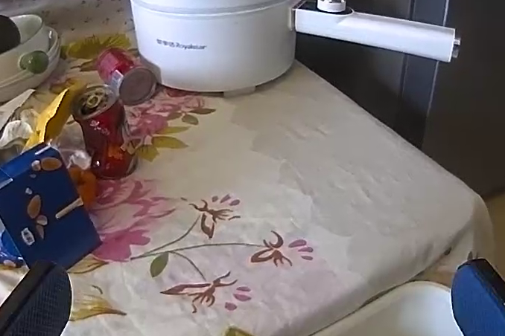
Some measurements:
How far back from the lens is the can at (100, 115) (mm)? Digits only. 395
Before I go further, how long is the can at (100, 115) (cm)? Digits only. 9.4
